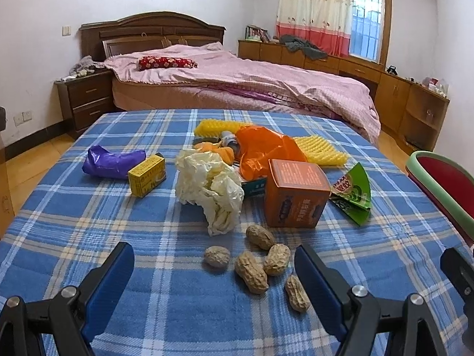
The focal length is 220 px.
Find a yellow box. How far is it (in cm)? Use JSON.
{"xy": [148, 174], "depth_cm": 21.3}
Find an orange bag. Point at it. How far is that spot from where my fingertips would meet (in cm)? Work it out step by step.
Where the fingertips would meet: pixel (215, 242), depth ≈ 13.1 cm
Orange bag: pixel (261, 144), depth ≈ 21.6 cm
Ahead = object depth − fingertip depth = 21.6 − 13.1 = 8.5 cm
Right of the fingertips ≈ 4.6 cm
Down from the fingertips ≈ -7.4 cm
Distance = √(ahead² + right² + down²) = √(8.5² + 4.6² + (-7.4)²) = 12.2 cm
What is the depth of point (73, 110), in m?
1.42
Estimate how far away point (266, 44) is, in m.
2.95
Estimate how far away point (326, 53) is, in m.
2.50
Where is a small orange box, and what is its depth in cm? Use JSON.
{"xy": [298, 190], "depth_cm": 16.8}
